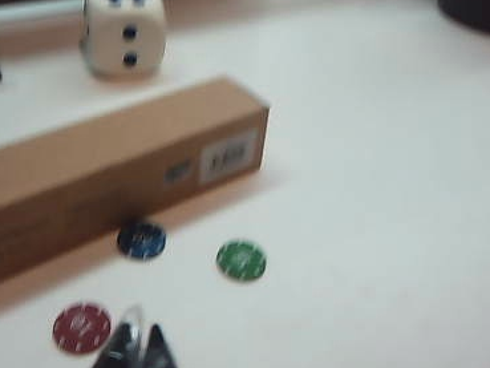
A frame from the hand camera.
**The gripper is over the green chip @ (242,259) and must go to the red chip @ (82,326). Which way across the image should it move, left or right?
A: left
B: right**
A

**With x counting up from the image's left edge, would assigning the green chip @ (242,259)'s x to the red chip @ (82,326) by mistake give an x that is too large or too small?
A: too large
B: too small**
A

